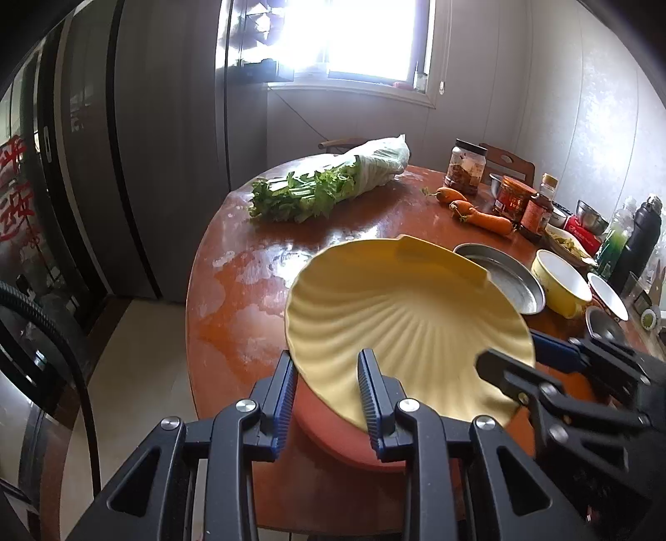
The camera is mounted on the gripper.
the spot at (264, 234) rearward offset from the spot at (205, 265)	2.2 inches.
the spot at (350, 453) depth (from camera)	4.9 inches.
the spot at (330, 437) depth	5.2 inches.
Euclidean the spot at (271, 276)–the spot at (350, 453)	7.2 inches.
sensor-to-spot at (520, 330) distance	5.1 inches.
